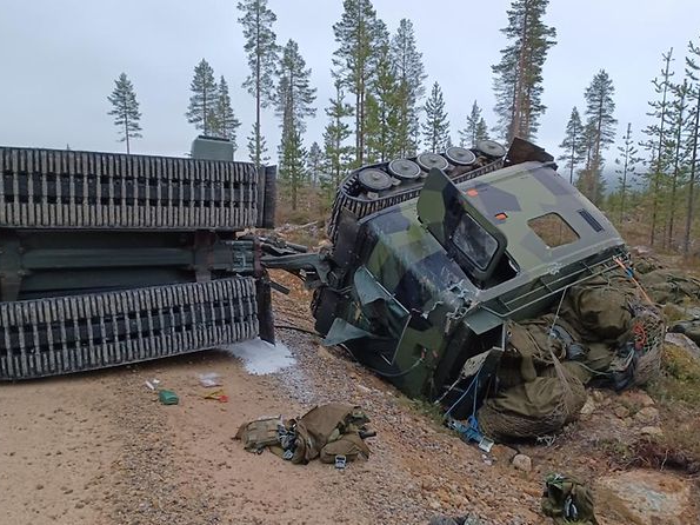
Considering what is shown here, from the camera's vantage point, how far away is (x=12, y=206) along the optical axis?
455 centimetres

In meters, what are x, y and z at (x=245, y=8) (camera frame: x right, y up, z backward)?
(-5.87, 14.18, -31.17)

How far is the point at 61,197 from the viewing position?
4.73 metres

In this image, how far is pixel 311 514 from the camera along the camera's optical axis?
10.9 ft

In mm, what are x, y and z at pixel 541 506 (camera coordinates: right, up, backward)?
(1378, -1761, -4129)

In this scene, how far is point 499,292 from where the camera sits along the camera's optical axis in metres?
6.06

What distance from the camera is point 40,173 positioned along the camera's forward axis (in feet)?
15.3

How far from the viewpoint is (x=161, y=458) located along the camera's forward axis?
11.9 ft

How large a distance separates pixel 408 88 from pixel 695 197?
18394mm

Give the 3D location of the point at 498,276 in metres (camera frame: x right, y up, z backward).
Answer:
(1.68, -0.15, -6.49)

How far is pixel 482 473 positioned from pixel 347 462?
1.37 meters

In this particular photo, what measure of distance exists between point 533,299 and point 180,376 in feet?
13.0

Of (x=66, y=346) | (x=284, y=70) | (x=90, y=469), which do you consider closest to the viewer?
(x=90, y=469)

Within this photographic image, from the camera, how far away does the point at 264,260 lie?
7130mm

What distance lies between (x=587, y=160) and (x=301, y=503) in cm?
5570

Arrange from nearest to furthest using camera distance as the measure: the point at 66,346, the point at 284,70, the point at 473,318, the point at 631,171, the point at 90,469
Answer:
the point at 90,469 < the point at 66,346 < the point at 473,318 < the point at 284,70 < the point at 631,171

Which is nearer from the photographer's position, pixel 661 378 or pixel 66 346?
pixel 66 346

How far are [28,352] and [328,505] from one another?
9.81ft

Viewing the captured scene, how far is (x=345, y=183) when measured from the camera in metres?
7.53

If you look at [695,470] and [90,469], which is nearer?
[90,469]

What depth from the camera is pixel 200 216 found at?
552 centimetres

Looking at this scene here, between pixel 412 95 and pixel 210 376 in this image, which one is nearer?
pixel 210 376

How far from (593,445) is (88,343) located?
485 centimetres
